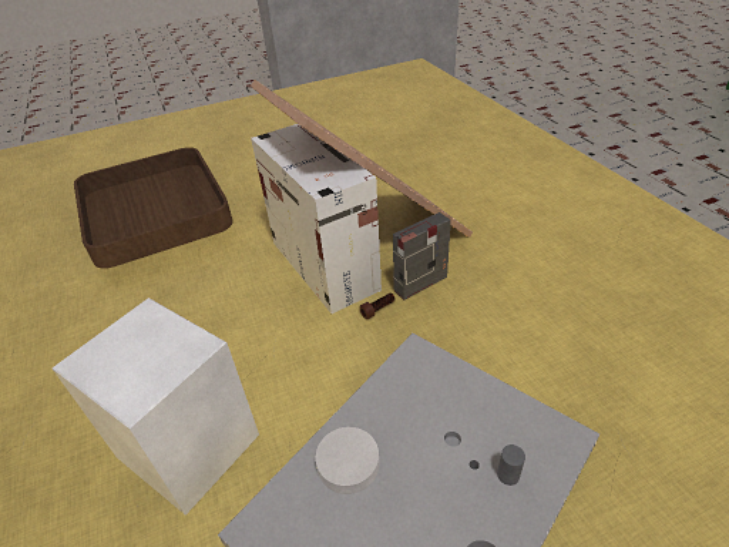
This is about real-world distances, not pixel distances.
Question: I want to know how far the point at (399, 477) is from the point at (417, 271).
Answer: 6 inches

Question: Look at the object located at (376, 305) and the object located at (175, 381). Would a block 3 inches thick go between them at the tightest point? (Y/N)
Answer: Y

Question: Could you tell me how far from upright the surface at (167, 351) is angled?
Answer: 90°

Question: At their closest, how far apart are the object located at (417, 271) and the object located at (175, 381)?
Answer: 6 inches

